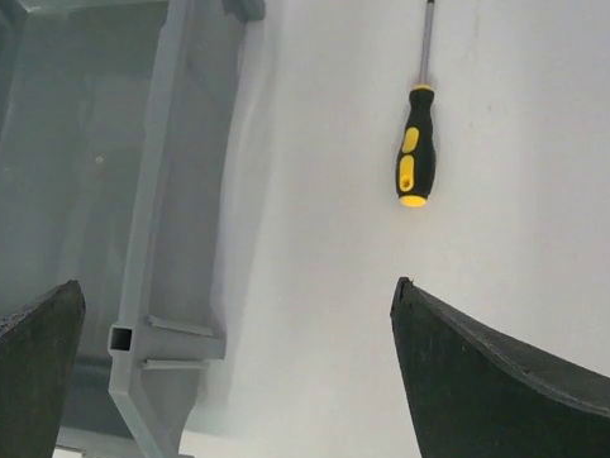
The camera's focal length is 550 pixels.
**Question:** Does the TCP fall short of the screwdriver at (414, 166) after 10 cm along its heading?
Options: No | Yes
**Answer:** Yes

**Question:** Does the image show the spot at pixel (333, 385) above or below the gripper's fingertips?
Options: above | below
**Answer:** below

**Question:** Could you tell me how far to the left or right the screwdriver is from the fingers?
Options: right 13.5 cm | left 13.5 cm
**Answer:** right 13.5 cm

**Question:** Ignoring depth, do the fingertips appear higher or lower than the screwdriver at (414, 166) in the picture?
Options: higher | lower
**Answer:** lower

